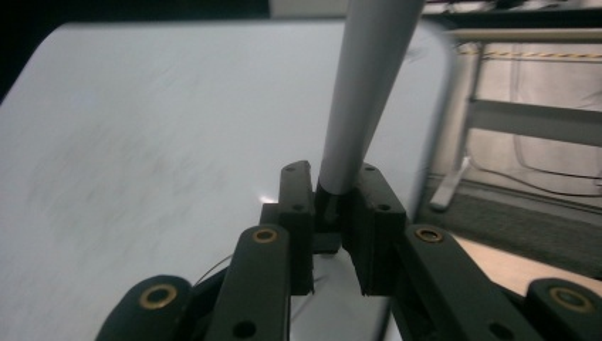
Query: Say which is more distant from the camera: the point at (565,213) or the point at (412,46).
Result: point at (565,213)
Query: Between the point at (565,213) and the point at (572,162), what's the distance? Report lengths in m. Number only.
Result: 0.391
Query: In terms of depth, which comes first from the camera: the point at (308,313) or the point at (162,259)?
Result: point at (308,313)
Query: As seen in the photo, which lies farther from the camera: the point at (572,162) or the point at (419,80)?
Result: point at (572,162)
